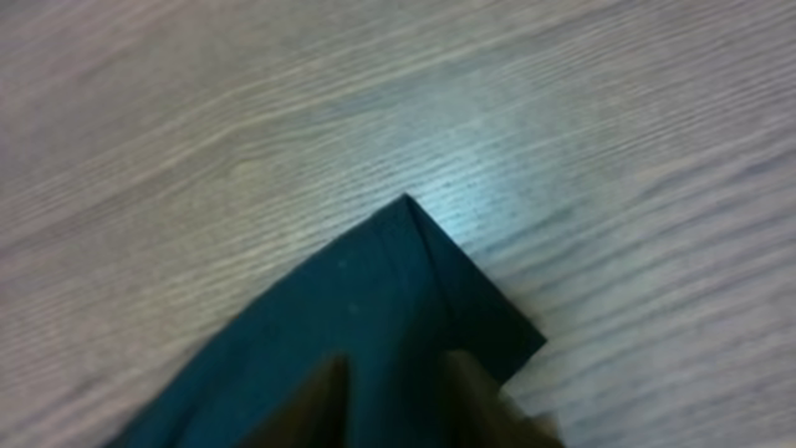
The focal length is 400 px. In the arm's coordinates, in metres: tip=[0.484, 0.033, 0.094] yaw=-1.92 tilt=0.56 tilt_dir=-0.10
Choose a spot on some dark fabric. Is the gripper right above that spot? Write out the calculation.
Dark fabric: pixel (388, 300)
Where the gripper would land: (426, 320)
Offset right in the picture: about -0.019 m
Offset up in the picture: about 0.009 m
Picture right, in the arm's axes = (cos(yaw), sin(yaw)) = (cos(-1.92), sin(-1.92)) = (-0.342, -0.940)
Picture up, in the arm's axes = (-sin(yaw), cos(yaw)) = (0.940, -0.342)
Move = offset right * picture right + offset up * picture up = -0.019 * (-0.342, -0.940) + 0.009 * (0.940, -0.342) = (0.015, 0.015) m
New position = tip + move = (0.484, 0.033) + (0.015, 0.015) = (0.499, 0.048) m
Length of the move = sqrt(0.015^2 + 0.015^2) = 0.021 m
Lined up (within 0.02 m)? 0.021 >= 0.02, so no
